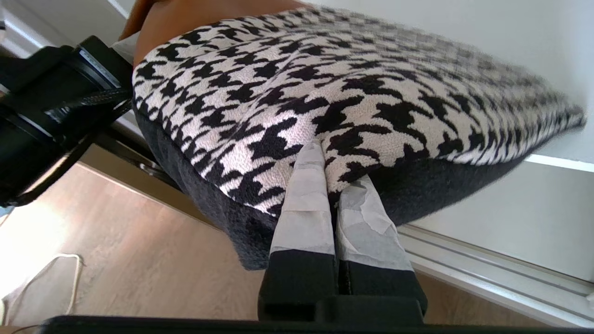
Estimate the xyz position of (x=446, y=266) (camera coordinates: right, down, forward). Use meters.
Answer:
(0.360, 0.237, 0.715)

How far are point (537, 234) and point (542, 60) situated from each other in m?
0.488

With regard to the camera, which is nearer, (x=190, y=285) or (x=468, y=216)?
(x=468, y=216)

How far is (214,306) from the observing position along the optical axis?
99.4 cm

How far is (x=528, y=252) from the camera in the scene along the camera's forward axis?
2.147 ft

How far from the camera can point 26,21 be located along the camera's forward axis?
39.8 cm

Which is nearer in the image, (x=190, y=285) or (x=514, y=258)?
(x=514, y=258)

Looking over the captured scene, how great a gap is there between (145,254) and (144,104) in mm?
1221

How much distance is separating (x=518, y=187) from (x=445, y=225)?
0.194 meters

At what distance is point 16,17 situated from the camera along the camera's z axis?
15.46 inches

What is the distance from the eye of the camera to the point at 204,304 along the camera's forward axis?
1.015 meters

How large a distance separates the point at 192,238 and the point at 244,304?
14.37 inches

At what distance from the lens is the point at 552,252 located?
63.6 centimetres

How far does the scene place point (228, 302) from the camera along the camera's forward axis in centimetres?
98.3

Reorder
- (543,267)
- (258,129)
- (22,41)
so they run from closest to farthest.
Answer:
1. (258,129)
2. (22,41)
3. (543,267)

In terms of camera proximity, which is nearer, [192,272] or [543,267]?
[543,267]

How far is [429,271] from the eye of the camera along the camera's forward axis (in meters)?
0.733

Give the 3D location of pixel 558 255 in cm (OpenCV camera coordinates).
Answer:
(55.7, 18.7, 63.0)

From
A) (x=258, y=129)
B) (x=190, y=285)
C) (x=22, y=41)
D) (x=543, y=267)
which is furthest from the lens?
(x=190, y=285)

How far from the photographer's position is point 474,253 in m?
0.701

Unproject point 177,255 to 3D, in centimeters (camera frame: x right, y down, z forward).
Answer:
(-46.9, 34.4, 117.0)

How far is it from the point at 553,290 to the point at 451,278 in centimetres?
19.0

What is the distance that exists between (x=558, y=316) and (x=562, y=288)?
0.056m
